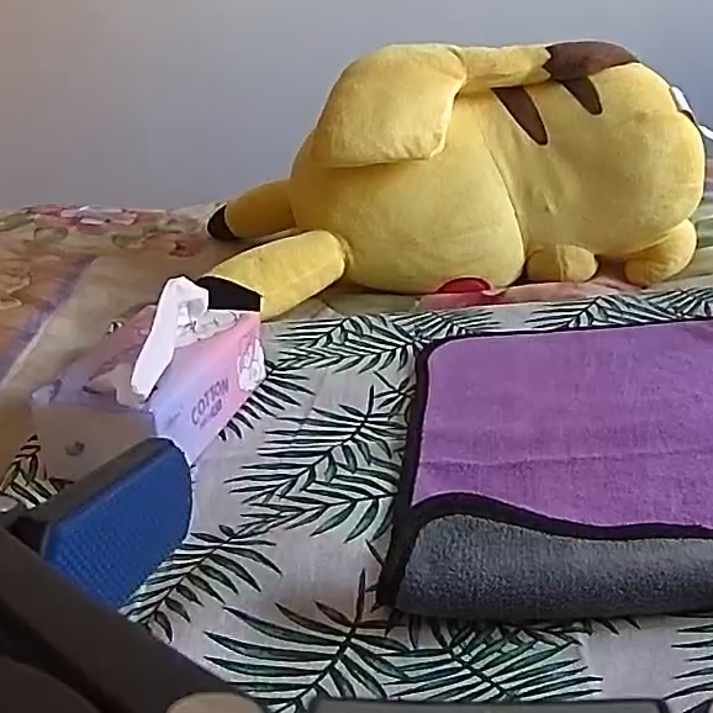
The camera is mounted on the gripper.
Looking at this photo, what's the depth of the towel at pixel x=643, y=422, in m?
0.527 m

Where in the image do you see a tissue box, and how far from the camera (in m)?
x=168, y=384, 0.490 m

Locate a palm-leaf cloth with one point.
x=312, y=455

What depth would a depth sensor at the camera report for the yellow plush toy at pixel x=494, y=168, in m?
0.821 m

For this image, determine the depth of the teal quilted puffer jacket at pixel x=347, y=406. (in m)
No teal quilted puffer jacket in view

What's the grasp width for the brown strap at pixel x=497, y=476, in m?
Not visible

